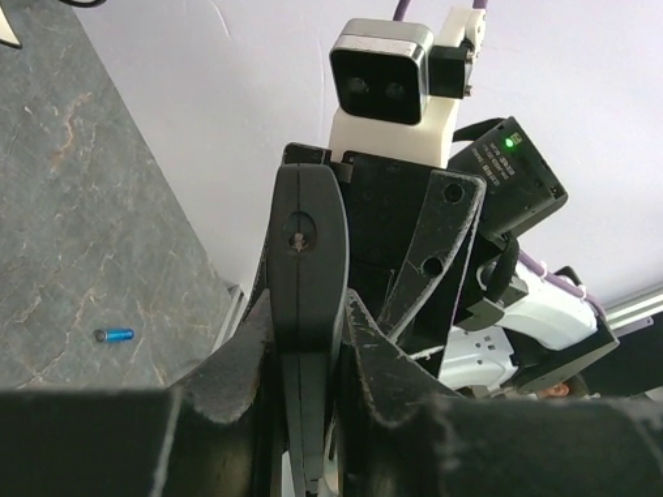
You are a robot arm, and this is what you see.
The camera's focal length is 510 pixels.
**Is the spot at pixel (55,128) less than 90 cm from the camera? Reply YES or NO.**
YES

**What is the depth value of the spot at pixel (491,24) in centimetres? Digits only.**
69.8

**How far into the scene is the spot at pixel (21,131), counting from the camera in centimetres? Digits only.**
43.6

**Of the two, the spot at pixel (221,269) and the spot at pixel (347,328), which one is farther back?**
spot at pixel (221,269)

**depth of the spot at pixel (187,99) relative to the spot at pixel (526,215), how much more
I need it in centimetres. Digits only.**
41.7

